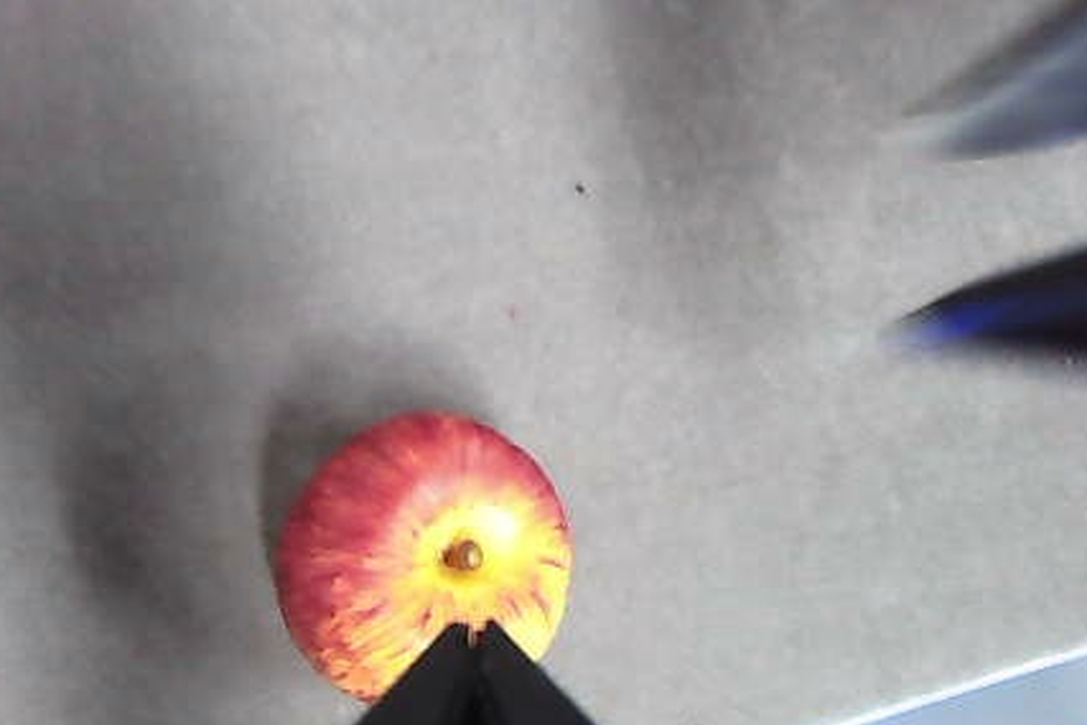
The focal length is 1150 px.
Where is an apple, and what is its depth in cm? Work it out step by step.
Pixel: (428, 527)
Edges: (277, 585), (563, 512)
Apparent size = √((563 - 277)² + (585 - 512)²) = 295 px
True size ≈ 7.9 cm
Depth = focal length · true size / apparent size = 1150 · 7.9 / 295 = 30.8 cm
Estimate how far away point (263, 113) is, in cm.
35.6
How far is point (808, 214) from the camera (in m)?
0.396
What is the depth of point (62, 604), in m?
0.316
